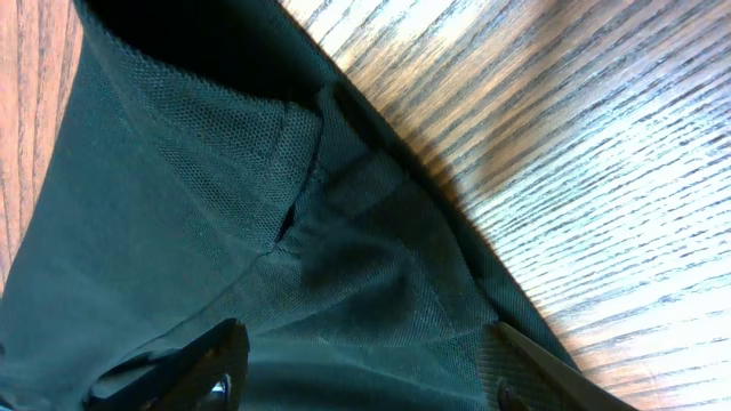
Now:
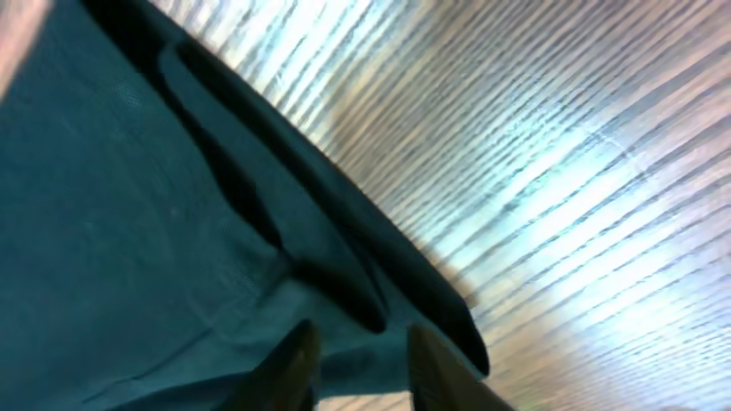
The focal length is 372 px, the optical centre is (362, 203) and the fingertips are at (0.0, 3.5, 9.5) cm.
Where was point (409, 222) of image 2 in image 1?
[536, 291]
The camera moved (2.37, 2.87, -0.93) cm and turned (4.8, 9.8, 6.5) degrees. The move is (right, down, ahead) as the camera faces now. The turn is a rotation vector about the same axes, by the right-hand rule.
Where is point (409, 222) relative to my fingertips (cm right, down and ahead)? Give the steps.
Match in image 1: (536, 291)
Lens distortion: small
Without the rotation = (536, 291) rotated by (-4.8, -9.8, -6.5) degrees = (476, 302)
Disparity in y = 302 − 222 = 80 px
Pixels from centre = 302 − 203 = 99 px
Depth = (focal length × move down − pixels from centre × move ahead) ÷ disparity = (372 × 2.87 − 99 × (-0.93)) ÷ 80 = (1067.64 − (-92.07)) ÷ 80 = 1159.71 ÷ 80 = 14.5 cm
Right of the camera = (x − centre x) × depth ÷ focal length = (409 − 362) × 14.5 ÷ 372 = 1.8 cm
Down from the camera = (y − centre y) × depth ÷ focal length = (222 − 203) × 14.5 ÷ 372 = 0.7 cm
From the fingertips = (right, down, depth) − fingertips = (1.8, 0.7, 14.5) − (0.0, 3.5, 9.5) = (1.8, -2.8, 5.0) cm
Would the fingertips close on that exact spot? no
